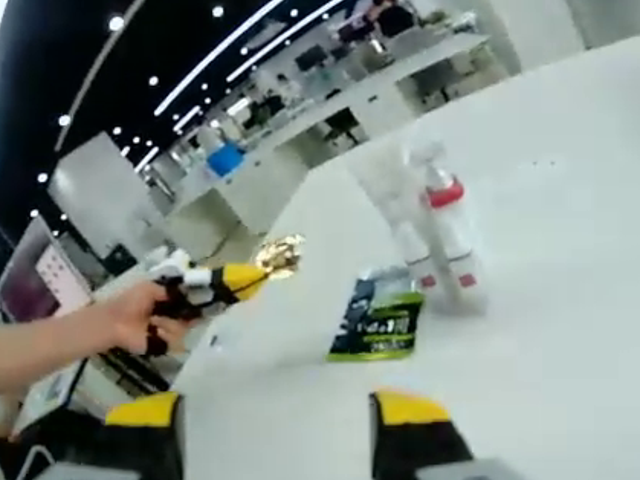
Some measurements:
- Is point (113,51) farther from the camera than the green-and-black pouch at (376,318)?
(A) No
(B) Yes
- B
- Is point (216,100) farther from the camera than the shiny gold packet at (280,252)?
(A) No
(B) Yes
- B
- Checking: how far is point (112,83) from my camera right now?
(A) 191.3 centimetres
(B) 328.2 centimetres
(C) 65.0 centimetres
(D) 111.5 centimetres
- B
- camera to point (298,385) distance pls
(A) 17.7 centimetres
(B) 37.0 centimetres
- B
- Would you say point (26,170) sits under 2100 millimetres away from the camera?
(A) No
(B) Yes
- A
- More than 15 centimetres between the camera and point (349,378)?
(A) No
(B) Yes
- B
